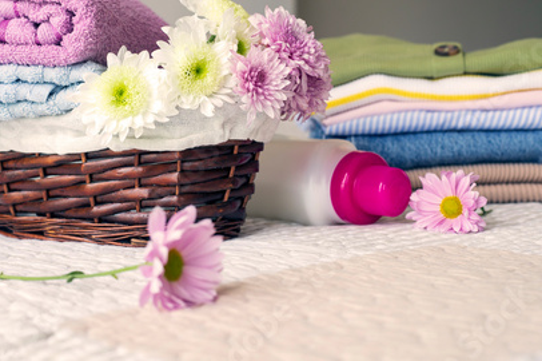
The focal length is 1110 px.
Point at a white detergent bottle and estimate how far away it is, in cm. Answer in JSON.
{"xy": [326, 183], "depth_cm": 111.6}
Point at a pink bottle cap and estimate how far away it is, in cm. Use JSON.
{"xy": [367, 189], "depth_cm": 109.3}
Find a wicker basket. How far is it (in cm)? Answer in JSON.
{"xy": [111, 191], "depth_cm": 101.3}
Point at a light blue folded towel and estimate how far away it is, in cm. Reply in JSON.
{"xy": [18, 72], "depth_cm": 101.9}
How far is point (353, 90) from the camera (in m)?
1.31
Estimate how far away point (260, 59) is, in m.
0.97
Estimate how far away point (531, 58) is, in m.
1.31
